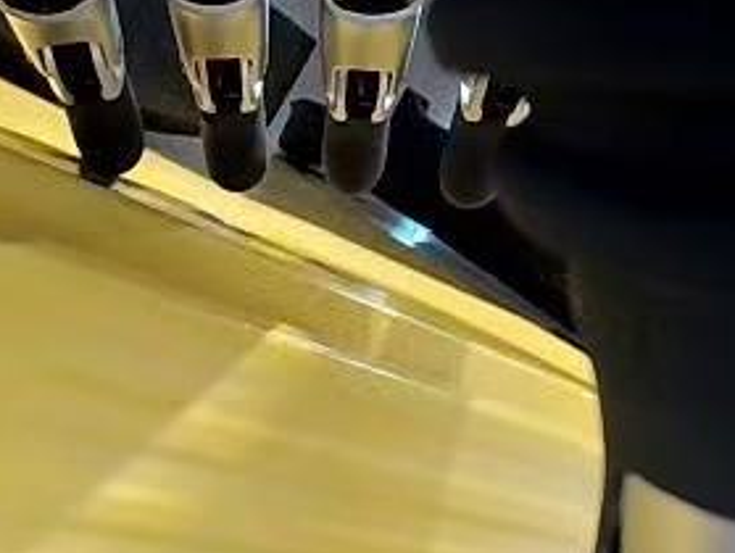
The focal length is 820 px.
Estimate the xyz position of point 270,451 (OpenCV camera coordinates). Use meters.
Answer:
(-0.014, 0.025, 0.113)

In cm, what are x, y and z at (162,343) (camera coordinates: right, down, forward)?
(-2.6, 0.8, 10.2)

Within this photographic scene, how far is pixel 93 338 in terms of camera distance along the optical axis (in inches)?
3.81

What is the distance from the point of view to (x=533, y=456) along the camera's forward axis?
14.2 centimetres

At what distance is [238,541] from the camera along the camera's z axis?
11.3 centimetres

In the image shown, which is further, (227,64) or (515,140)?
(227,64)

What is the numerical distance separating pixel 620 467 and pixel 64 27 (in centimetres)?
11.1

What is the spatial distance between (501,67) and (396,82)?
0.124 metres

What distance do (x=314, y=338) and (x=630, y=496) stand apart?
53 millimetres

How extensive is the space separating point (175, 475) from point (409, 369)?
0.038 meters

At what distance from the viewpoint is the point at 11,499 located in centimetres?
9.4

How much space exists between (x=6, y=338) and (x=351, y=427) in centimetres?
5.1

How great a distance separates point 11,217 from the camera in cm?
8.9

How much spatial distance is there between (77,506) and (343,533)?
0.141ft

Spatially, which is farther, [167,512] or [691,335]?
[167,512]

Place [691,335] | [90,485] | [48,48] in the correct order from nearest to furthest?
1. [691,335]
2. [90,485]
3. [48,48]

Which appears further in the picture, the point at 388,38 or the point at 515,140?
the point at 388,38

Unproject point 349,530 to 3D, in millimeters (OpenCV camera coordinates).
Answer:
(-3, 39, 124)

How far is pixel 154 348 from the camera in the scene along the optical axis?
0.332 feet

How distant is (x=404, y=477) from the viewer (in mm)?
128

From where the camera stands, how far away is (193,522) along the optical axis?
109 millimetres

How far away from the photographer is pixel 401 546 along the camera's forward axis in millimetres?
131

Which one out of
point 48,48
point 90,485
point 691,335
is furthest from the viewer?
point 48,48
